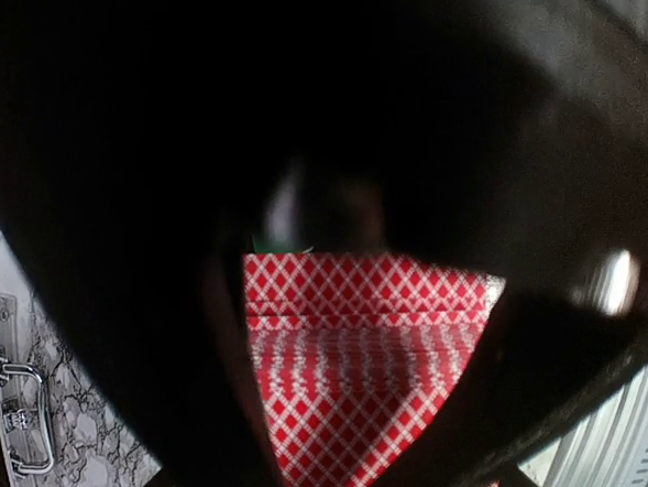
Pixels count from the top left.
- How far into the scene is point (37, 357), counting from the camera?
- roughly 23.7 centimetres
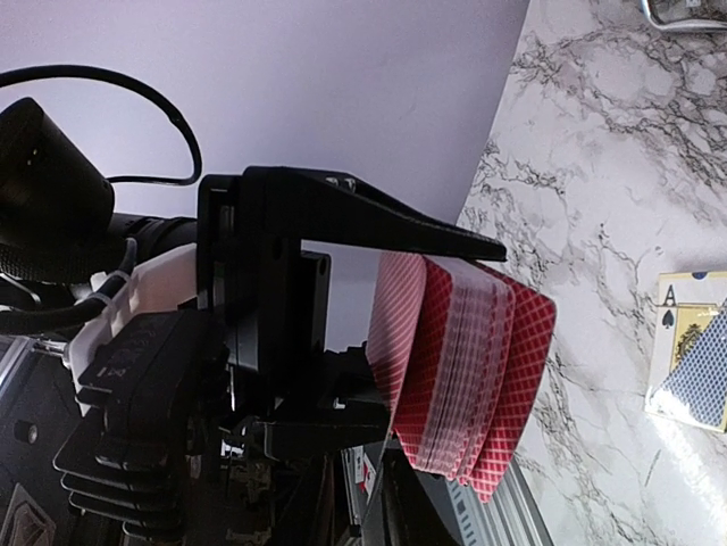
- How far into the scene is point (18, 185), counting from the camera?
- roughly 9.7 centimetres
